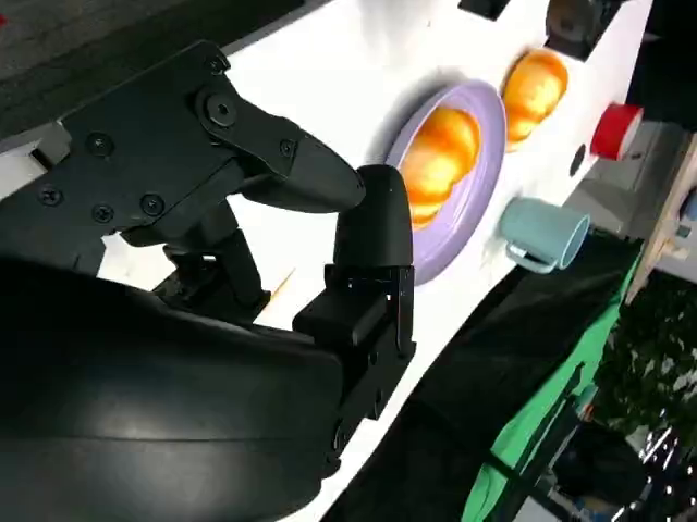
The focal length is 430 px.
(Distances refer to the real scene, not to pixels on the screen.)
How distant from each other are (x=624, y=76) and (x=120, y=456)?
0.897 metres

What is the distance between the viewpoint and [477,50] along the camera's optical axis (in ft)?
1.219

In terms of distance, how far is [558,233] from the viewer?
538 millimetres

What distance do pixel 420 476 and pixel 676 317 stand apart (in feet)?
12.692

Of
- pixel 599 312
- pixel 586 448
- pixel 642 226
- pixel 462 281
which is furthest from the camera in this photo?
pixel 586 448

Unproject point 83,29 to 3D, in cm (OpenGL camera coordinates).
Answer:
(-44.6, 39.6, -70.8)

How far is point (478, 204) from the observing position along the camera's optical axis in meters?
0.462

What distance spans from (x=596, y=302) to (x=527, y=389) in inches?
11.73

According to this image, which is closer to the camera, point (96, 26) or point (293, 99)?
point (293, 99)

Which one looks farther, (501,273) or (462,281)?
(501,273)

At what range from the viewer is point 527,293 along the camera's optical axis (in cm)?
109.7

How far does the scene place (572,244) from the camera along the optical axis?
560 mm

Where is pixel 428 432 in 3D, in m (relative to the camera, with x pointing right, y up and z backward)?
(0.175, -0.372, -0.942)

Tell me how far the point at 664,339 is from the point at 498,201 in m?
4.160

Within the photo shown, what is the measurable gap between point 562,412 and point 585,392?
0.251 metres

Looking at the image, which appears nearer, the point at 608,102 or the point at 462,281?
the point at 462,281

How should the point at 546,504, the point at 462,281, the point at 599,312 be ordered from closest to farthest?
the point at 462,281 → the point at 546,504 → the point at 599,312

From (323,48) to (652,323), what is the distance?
4478 millimetres

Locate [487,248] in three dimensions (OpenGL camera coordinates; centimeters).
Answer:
(19.1, 2.3, -59.0)

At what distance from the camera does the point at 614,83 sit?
692 millimetres

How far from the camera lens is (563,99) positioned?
0.566 metres

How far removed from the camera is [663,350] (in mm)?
3724

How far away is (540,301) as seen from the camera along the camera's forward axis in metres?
1.075
